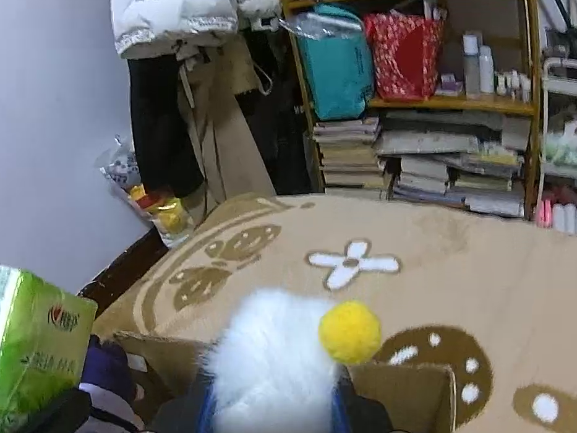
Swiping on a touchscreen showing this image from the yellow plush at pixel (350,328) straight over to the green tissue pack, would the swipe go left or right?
Left.
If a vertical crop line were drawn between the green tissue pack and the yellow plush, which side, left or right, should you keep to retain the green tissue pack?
Left.
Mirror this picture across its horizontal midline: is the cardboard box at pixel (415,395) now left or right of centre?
Right.
